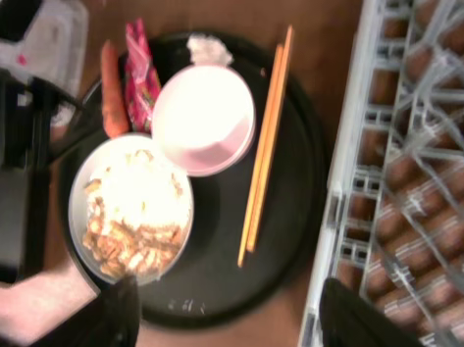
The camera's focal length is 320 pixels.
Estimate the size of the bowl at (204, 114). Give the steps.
Actual size: about 12.2 cm
Opposite edges: (203, 65), (203, 175)
Size in pixels = 175 - 65 = 110 px
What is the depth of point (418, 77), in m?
0.30
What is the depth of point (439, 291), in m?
0.29
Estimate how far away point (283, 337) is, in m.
0.34
